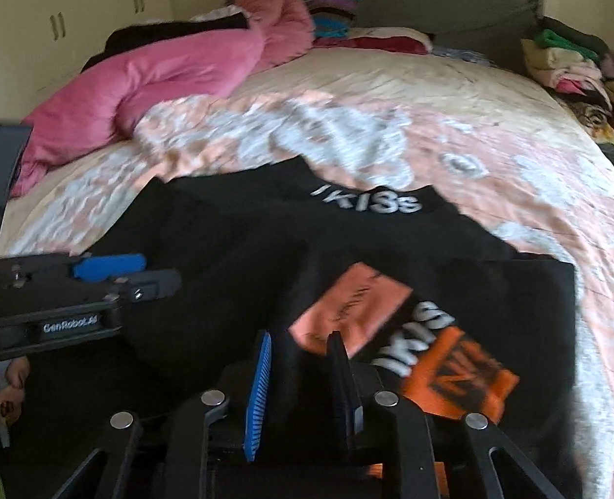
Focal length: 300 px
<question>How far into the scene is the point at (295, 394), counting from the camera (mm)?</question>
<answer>Roughly 129 millimeters from the viewpoint.</answer>
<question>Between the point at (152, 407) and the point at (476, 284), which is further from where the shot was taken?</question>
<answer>The point at (476, 284) sits farther back.</answer>
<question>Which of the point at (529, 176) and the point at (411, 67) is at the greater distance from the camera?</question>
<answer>The point at (411, 67).</answer>
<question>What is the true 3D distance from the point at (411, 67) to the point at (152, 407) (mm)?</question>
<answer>roughly 1162 millimeters</answer>
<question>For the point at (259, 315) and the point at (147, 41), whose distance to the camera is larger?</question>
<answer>The point at (147, 41) is further.</answer>
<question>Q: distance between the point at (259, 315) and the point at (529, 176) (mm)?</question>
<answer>Straight line: 385 millimeters.</answer>
